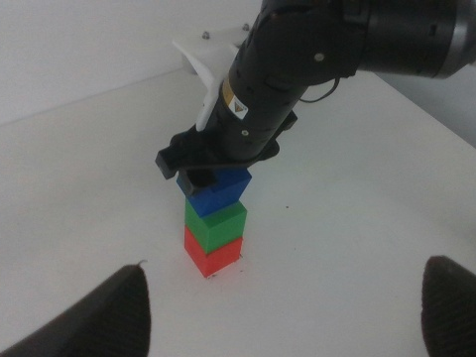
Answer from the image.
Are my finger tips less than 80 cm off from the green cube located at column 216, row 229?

Yes.

